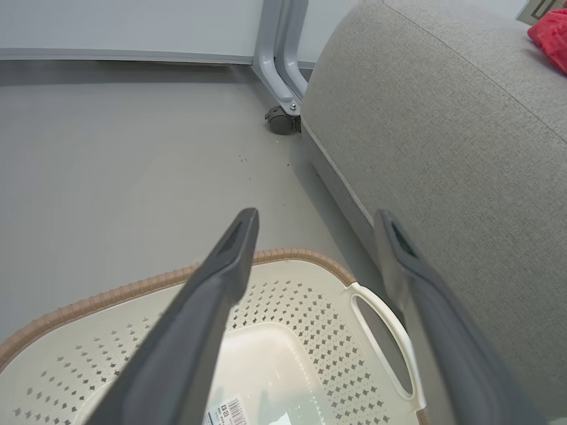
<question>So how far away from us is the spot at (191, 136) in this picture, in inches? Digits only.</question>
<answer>22.3</answer>
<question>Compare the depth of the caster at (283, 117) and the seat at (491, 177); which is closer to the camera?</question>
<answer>seat</answer>
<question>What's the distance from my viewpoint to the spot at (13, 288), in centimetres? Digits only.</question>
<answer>34.7</answer>
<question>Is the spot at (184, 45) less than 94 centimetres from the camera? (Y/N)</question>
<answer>Y</answer>
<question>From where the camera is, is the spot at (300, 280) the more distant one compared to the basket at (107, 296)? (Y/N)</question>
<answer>Y</answer>
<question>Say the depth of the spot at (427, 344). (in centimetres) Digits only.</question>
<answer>6.1</answer>
